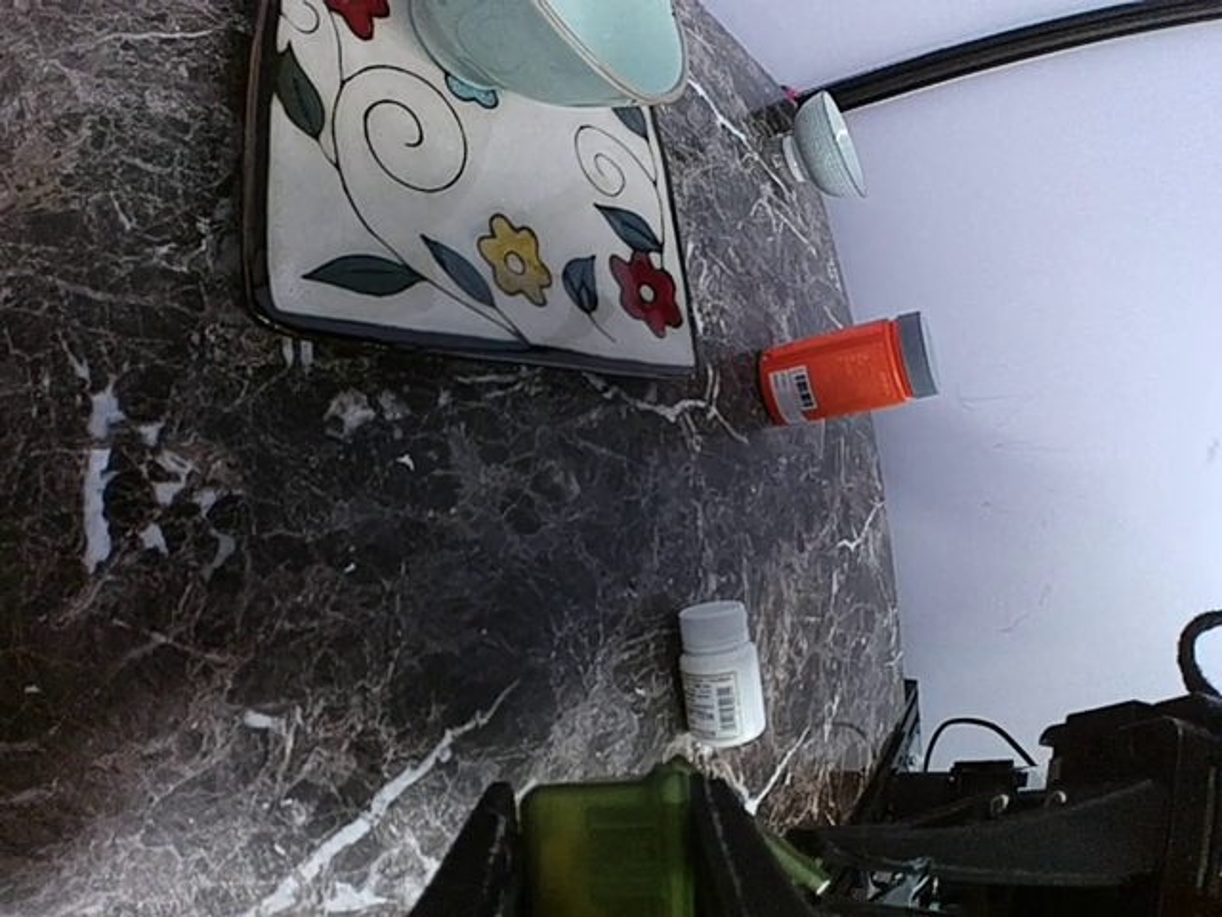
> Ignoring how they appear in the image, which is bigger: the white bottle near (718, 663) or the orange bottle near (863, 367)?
The orange bottle.
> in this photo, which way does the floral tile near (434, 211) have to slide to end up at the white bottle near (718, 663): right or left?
Right.
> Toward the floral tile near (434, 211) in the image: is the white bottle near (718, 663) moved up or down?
Up.
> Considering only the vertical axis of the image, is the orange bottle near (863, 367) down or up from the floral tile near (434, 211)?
Down.
